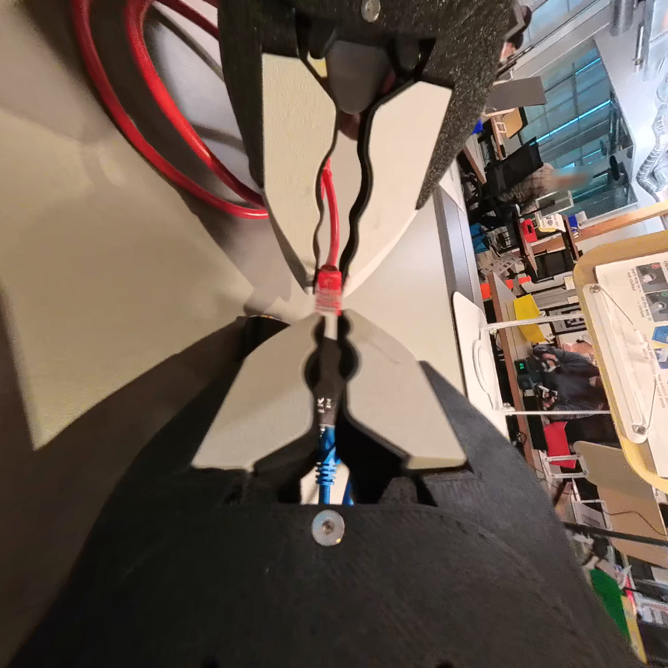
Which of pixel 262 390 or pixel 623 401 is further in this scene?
pixel 623 401

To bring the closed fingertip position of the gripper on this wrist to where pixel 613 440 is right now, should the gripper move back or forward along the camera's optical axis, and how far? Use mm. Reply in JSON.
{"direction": "forward", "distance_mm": 1662}

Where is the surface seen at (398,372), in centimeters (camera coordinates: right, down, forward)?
(2.1, 1.3, 9.0)

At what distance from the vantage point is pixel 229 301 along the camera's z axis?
0.154 metres

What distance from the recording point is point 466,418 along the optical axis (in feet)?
0.246

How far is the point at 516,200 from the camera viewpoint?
3392mm

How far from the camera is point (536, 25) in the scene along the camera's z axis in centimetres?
492.8

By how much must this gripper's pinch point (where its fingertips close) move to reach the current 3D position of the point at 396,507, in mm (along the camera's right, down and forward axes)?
(13, 41, -91)

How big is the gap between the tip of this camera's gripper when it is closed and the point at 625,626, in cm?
230.4

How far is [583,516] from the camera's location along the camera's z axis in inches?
58.59

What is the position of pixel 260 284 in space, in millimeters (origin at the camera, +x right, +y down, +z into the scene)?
(-45, -30, 171)

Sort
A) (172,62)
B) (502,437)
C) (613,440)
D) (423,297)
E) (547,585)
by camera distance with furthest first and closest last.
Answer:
(613,440) > (423,297) > (172,62) > (502,437) > (547,585)

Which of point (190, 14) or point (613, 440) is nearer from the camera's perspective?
point (190, 14)

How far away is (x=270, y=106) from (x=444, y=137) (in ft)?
0.215

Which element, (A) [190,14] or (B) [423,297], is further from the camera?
(B) [423,297]

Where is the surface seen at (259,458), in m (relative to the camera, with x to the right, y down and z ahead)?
(-0.017, 0.029, 0.065)

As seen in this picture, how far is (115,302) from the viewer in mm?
115

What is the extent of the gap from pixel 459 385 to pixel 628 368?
0.225 meters

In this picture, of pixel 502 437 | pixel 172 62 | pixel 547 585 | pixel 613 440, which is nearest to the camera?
pixel 547 585

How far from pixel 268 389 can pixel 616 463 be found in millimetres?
1824

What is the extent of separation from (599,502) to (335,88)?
7.513ft

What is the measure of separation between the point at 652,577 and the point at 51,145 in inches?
183.40

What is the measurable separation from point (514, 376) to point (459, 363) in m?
1.258

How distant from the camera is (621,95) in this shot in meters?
4.976

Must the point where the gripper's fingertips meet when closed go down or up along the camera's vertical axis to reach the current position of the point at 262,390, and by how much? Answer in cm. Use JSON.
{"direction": "down", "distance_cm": 2.6}

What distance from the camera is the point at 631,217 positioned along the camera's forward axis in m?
4.916

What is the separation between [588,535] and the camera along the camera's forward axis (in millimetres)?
1367
